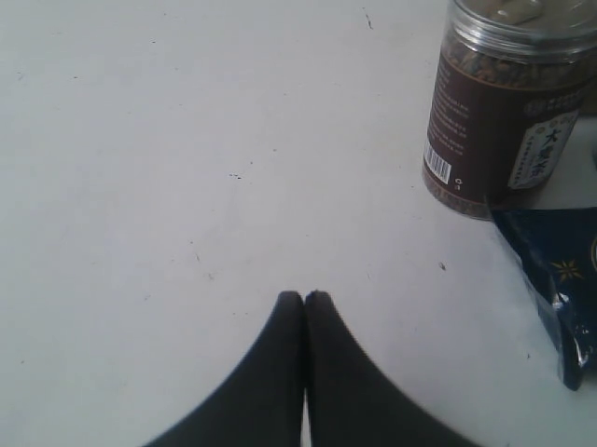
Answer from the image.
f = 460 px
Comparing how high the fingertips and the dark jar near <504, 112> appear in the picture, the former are lower.
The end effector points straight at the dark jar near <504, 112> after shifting 10 centimeters right and 4 centimeters up.
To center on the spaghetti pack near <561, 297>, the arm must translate right.
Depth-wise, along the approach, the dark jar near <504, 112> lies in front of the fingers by 12 centimeters.
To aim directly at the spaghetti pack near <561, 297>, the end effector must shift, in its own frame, down.
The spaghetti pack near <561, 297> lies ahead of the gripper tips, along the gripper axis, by 8 centimeters.
